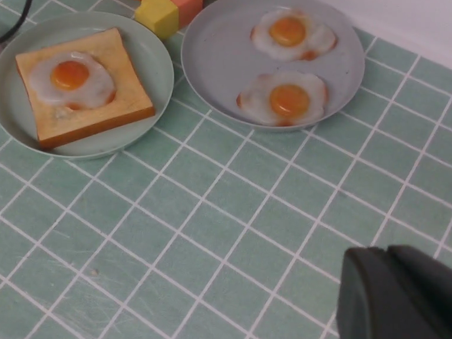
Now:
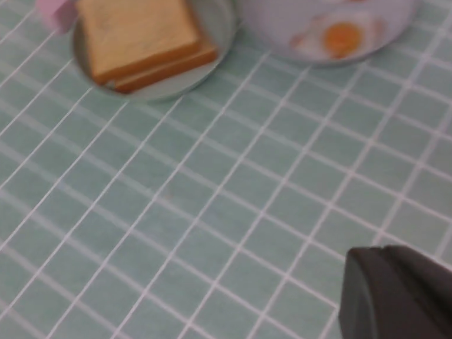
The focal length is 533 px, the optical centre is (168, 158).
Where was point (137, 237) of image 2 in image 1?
[56, 321]
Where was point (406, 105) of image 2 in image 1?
[353, 179]
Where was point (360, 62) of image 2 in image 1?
[310, 128]
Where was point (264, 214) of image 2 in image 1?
[201, 300]
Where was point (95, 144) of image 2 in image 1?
[13, 205]
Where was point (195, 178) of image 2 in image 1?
[126, 252]
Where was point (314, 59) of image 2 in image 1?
[261, 123]
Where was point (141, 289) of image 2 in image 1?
out of view
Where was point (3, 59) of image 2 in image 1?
out of view
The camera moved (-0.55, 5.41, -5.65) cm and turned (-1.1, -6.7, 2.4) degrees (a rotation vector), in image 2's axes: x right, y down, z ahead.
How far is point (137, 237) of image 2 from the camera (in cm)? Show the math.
Same point in image 1: (56, 321)
Lens distortion: small
Corrected for the turn = (56, 321) rotated by (1.1, 6.7, -2.4) degrees = (127, 310)
Shift in y = 310 - 237 = 73 px
Pixels from centre = 310 - 158 = 152 px
Depth = (focal length · move down - pixels from centre · move ahead) / shift = (533 · 5.41 - 152 · (-5.65)) / 73 = (2883.53 - (-858.8)) / 73 = 3742.33 / 73 = 51.3 cm
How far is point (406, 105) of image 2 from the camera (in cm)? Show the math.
Same point in image 1: (353, 179)
Lens distortion: small
Corrected for the turn = (353, 179) rotated by (1.1, 6.7, -2.4) degrees = (427, 160)
Shift in y = 160 - 105 = 55 px
Pixels from centre = 160 - 158 = 2 px
Depth = (focal length · move down - pixels from centre · move ahead) / shift = (533 · 5.41 - 2 · (-5.65)) / 55 = (2883.53 - (-11.3)) / 55 = 2894.83 / 55 = 52.6 cm
